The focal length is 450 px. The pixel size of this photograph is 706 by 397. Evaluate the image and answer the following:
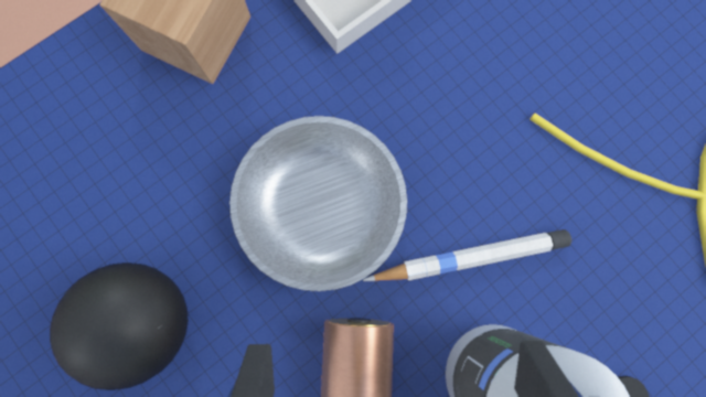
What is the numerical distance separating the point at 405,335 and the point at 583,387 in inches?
3.89

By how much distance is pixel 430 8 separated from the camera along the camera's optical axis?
0.259 m

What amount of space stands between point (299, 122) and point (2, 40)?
4.661 feet

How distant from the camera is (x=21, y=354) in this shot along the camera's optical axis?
0.225 m

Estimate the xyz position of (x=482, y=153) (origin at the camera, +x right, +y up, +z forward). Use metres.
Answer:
(0.071, 0.024, 0.247)

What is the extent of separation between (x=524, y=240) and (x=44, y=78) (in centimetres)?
27.2

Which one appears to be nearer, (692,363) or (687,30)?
(692,363)

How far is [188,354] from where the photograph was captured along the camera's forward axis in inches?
8.94

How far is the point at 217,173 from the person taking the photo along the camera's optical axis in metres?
0.241

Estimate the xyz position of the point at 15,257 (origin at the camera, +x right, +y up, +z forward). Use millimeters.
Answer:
(-173, -30, 232)

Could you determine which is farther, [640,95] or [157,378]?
[640,95]

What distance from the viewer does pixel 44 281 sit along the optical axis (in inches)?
9.07

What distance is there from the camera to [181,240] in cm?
23.5

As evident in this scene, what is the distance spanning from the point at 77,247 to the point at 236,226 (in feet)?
0.290

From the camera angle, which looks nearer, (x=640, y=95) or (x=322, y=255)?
(x=322, y=255)

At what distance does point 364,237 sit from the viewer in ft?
0.761

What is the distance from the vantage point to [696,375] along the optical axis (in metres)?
0.232

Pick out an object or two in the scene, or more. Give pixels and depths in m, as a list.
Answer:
- ball (118, 325): 0.178 m
- battery (357, 357): 0.197 m
- block (183, 30): 0.206 m
- pencil (477, 256): 0.229 m
- bowl (318, 203): 0.236 m
